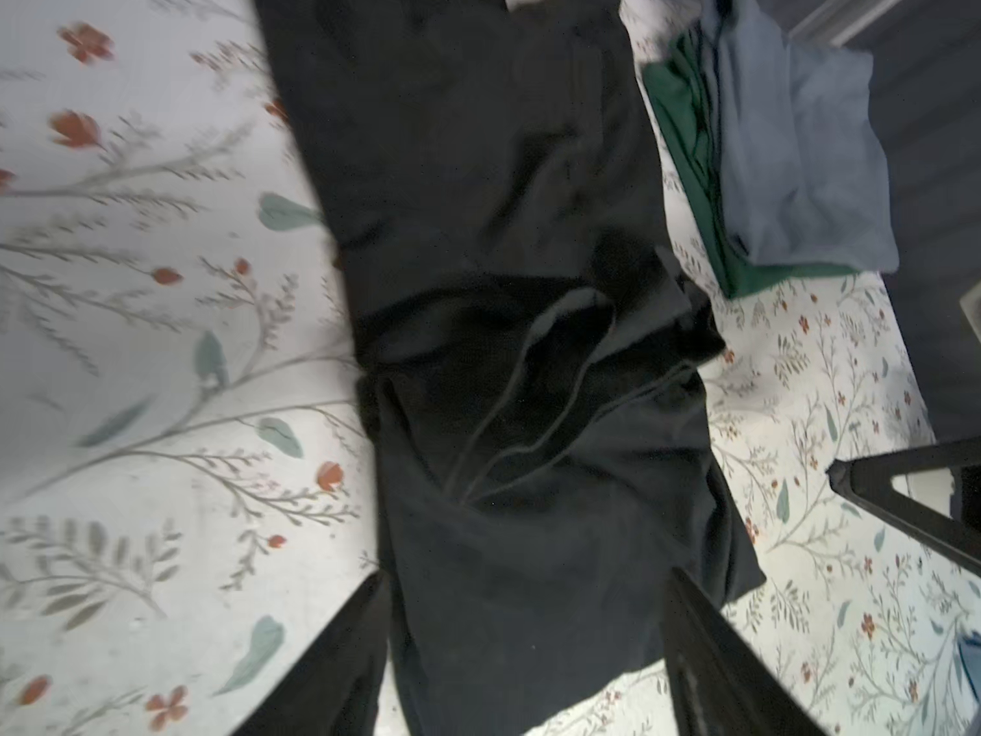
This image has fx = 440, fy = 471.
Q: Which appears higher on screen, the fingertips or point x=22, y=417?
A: point x=22, y=417
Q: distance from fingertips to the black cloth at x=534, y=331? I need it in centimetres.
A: 11.9 centimetres
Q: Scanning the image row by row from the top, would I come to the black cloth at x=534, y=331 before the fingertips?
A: yes
